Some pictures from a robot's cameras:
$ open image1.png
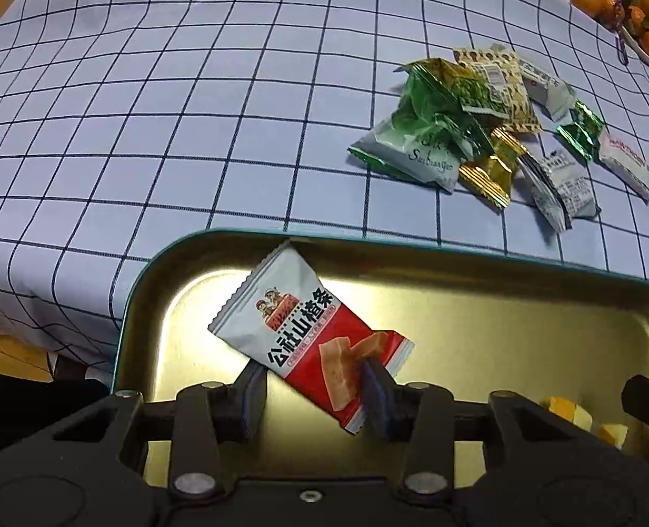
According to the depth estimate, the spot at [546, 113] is two hundred fifty-one millimetres from the camera.
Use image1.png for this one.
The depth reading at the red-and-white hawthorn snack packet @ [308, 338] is one hundred fifty-four millimetres.
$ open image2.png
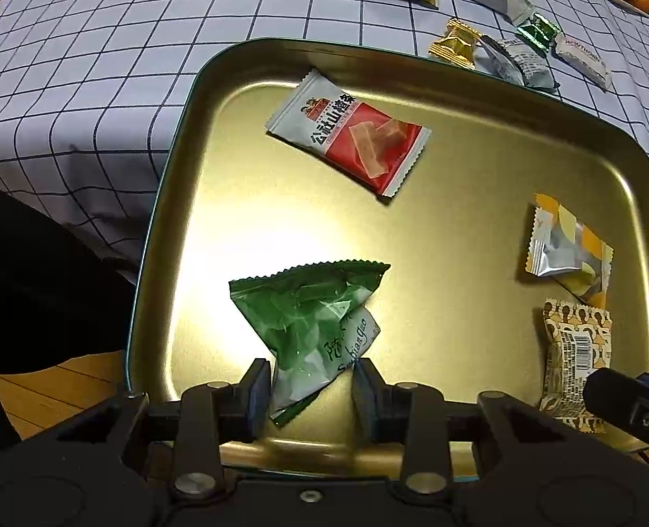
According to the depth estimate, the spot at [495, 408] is eighty-five millimetres from the camera.
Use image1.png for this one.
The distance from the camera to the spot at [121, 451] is sixty-three millimetres.
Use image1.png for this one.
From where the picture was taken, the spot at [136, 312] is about one hundred forty-three millimetres away.
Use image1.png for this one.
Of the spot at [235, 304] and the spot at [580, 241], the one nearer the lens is the spot at [235, 304].
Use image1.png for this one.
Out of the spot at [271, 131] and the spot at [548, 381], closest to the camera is the spot at [548, 381].
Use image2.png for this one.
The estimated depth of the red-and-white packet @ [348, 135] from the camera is one hundred ninety-eight millimetres.
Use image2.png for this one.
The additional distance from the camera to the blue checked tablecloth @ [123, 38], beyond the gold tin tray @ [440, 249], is fifty-three millimetres.
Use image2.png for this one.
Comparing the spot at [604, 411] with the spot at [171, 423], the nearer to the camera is the spot at [171, 423].
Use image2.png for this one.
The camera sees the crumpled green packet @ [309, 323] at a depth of one hundred forty-nine millimetres.
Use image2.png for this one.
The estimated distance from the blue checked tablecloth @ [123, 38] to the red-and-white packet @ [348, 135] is two hundred sixteen millimetres.
